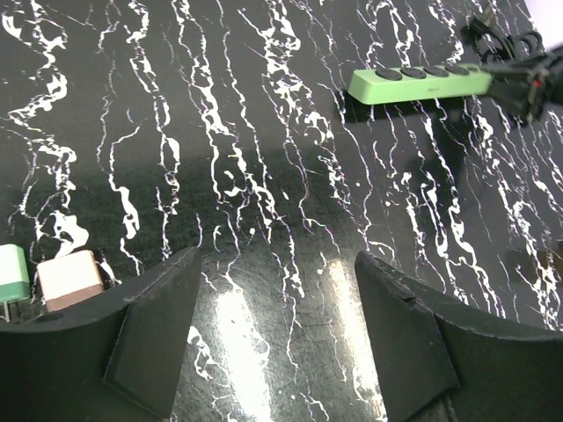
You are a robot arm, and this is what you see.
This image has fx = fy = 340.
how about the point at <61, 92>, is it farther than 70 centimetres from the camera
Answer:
no
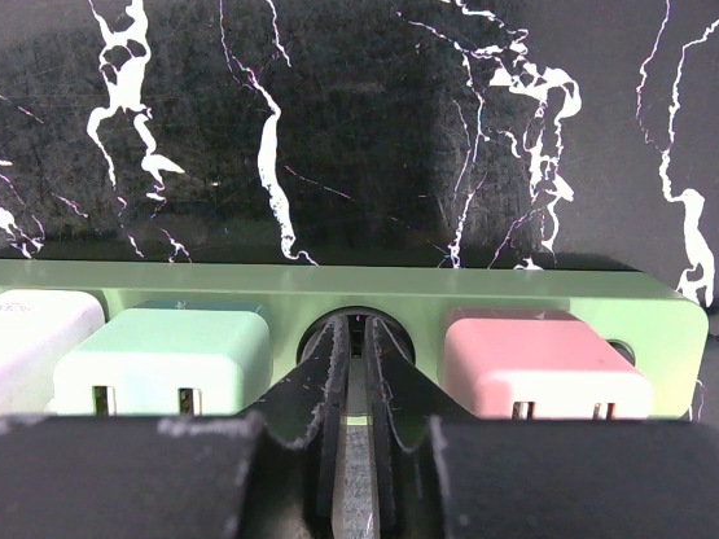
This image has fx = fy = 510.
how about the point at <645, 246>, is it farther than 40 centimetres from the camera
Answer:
no
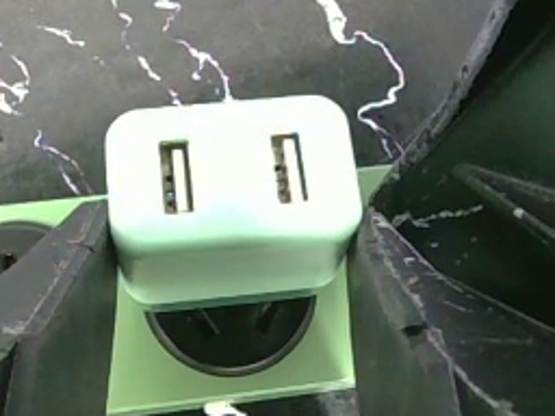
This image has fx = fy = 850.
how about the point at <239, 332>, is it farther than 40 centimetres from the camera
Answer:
no
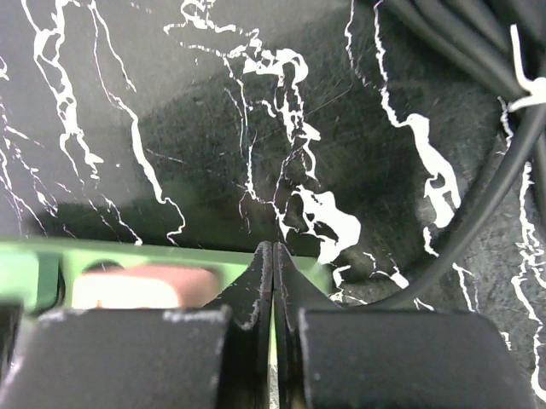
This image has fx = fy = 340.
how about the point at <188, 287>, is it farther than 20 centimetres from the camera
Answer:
no
